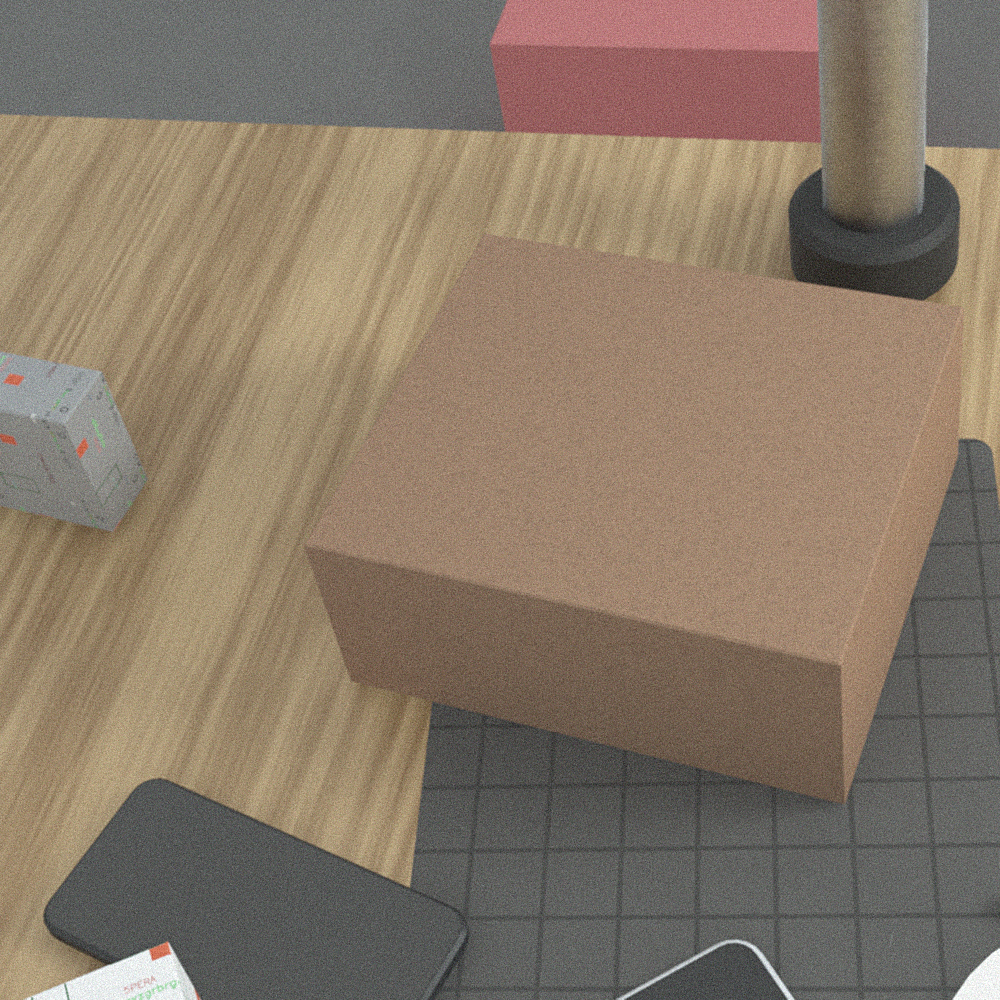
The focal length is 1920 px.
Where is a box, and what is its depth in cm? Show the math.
Pixel: (650, 508)
Edge pixels: (374, 423), (923, 560)
Size in pixels = sqrt((923 - 374)**2 + (560 - 423)**2) = 566 px
Physical size ~ 21.2 cm
Depth = focal length * physical size / size in pixels = 1920 * 21.2 / 566 = 71.9 cm
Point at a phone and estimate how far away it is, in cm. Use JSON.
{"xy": [250, 907], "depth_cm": 67.1}
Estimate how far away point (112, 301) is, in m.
0.911
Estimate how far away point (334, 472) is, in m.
0.815
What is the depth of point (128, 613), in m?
0.780
